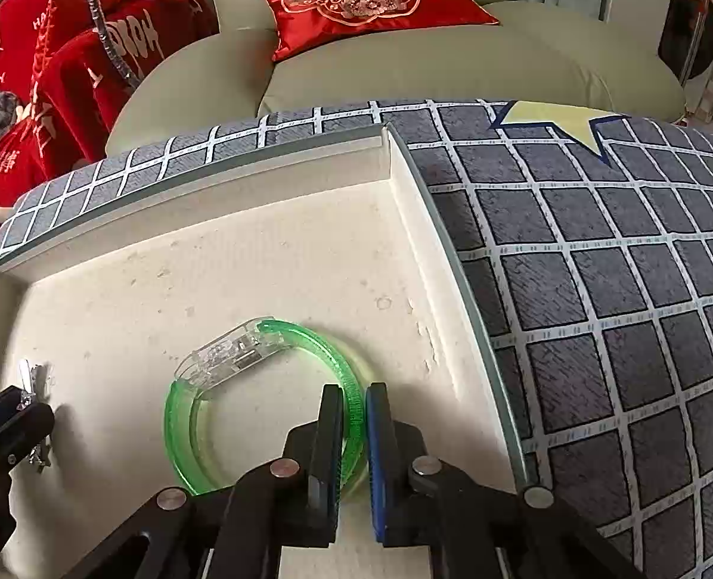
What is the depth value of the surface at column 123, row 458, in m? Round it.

Its depth is about 0.12 metres.

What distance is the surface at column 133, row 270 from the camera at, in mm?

Depth: 175 millimetres.

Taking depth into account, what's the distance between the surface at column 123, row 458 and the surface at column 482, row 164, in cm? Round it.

My estimate is 23 centimetres.

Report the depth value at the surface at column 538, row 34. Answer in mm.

Its depth is about 478 millimetres.

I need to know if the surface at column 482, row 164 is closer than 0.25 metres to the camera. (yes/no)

yes

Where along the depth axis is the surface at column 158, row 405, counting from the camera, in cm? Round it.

It's roughly 13 centimetres from the lens.

